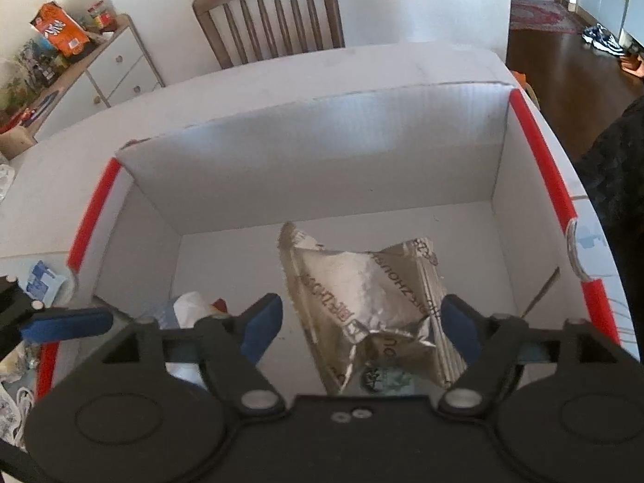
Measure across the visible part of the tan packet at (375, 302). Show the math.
Physical size ~ 6.0 cm
Opposite edges: (301, 322), (442, 285)
Size in pixels = sqrt((442 - 301)**2 + (322 - 285)**2) = 146 px
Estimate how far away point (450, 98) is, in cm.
18.4
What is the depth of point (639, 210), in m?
0.406
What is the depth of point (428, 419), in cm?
5.2
